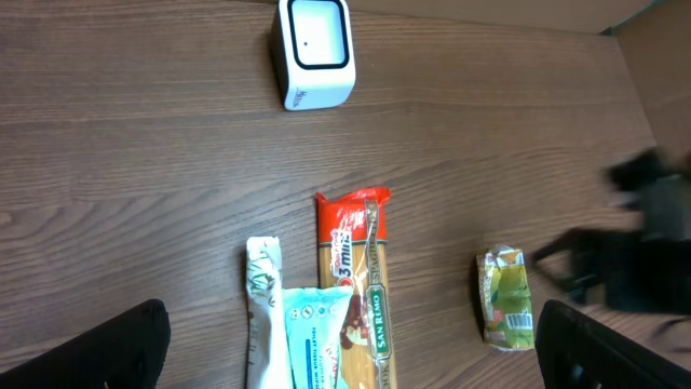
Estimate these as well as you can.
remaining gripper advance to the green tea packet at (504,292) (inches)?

About 11 inches.

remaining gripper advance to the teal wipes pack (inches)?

About 8 inches.

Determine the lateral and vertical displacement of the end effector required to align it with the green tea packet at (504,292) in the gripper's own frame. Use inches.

Right by 8 inches and down by 9 inches.

